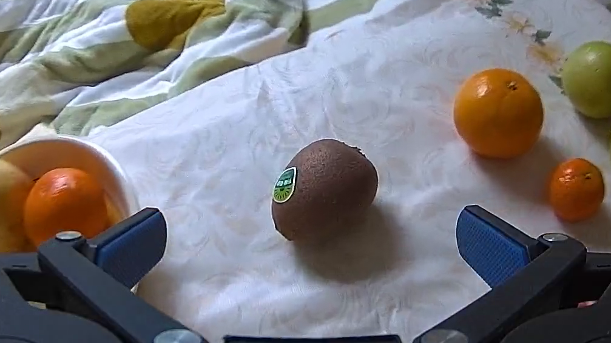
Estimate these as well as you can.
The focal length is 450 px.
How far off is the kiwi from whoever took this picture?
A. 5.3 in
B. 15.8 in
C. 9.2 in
C

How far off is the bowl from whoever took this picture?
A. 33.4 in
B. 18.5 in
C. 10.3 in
C

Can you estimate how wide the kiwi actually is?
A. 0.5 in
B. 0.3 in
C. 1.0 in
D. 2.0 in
D

